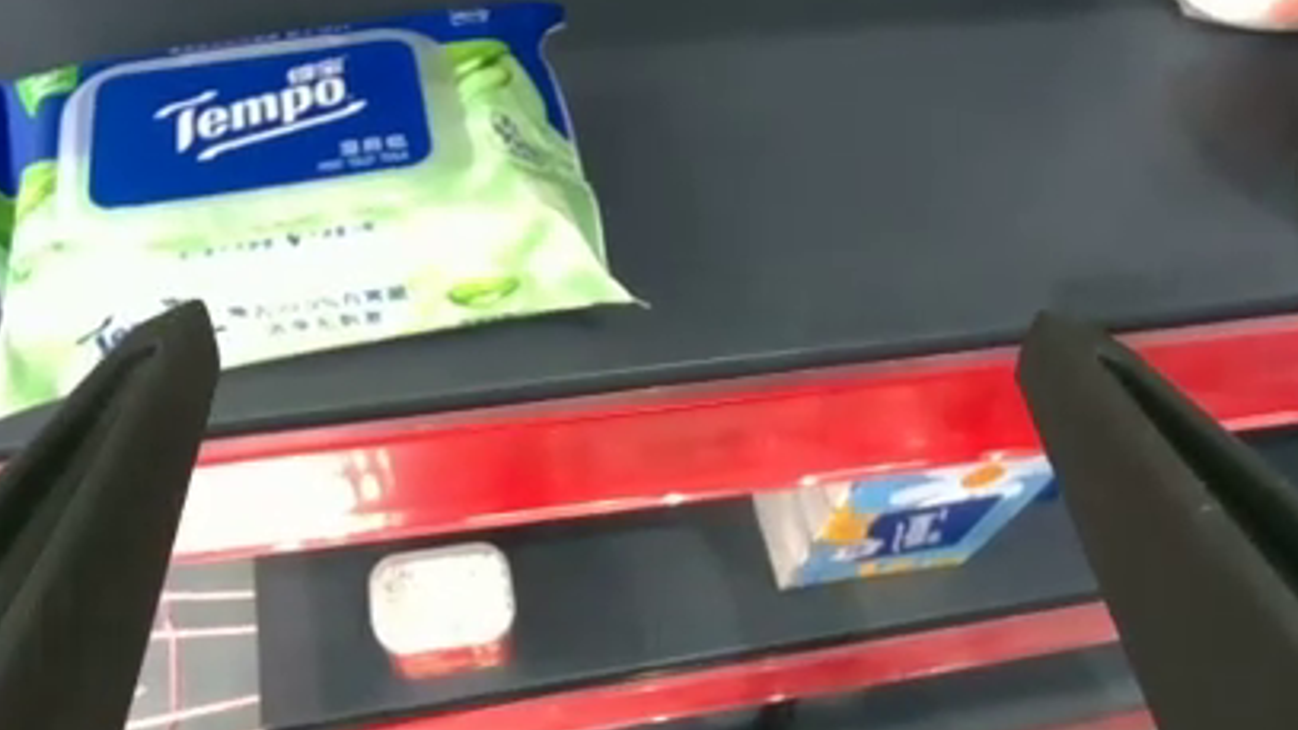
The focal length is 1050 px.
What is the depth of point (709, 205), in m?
0.365
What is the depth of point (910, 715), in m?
1.116
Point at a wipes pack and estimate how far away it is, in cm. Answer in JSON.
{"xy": [317, 180], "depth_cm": 29.2}
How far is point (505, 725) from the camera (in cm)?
71.2
